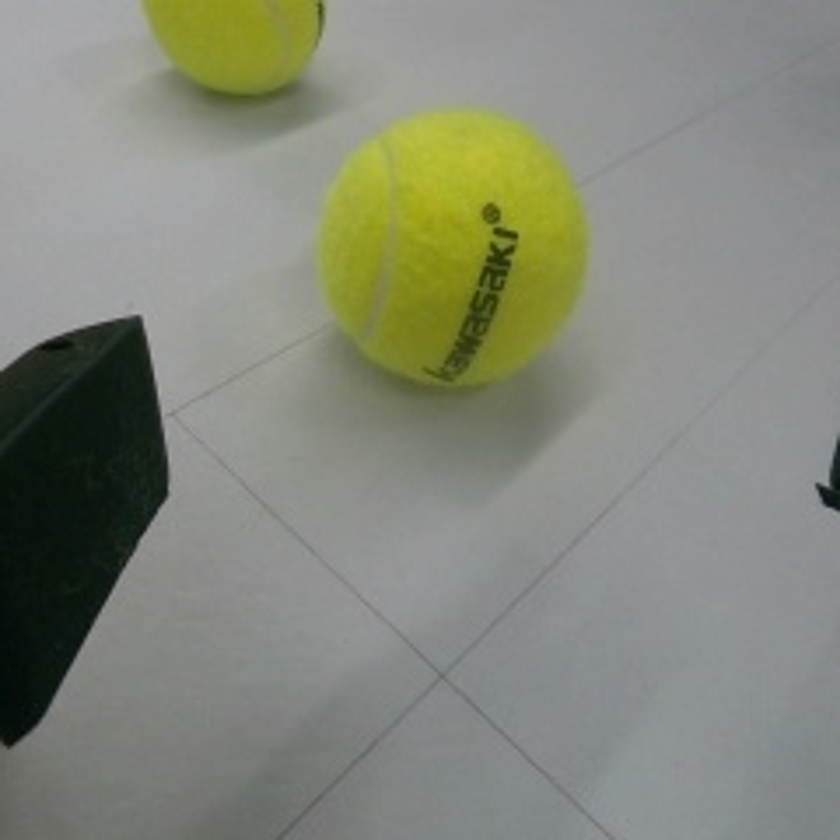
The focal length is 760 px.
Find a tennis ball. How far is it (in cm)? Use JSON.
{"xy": [453, 215], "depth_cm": 15.8}
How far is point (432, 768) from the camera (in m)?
0.127
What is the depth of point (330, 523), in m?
0.157
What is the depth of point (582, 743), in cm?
13.3
